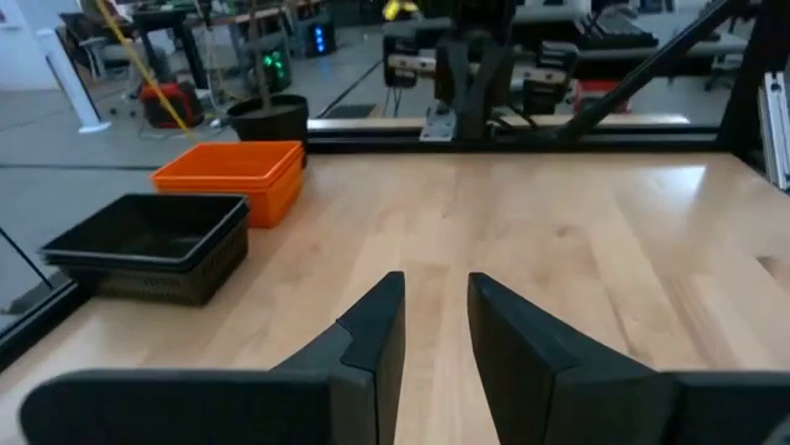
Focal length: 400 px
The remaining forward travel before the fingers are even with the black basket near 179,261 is 20 centimetres.
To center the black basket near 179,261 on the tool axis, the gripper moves 19 centimetres left and 8 centimetres down.
